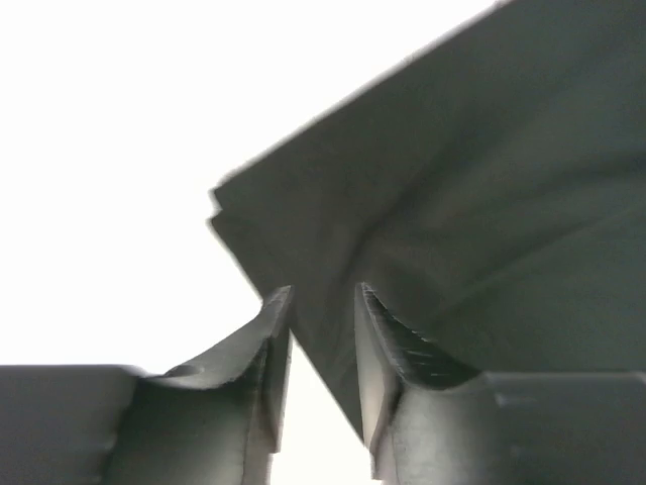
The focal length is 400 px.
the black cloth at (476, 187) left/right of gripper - right
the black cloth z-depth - 19.4 cm
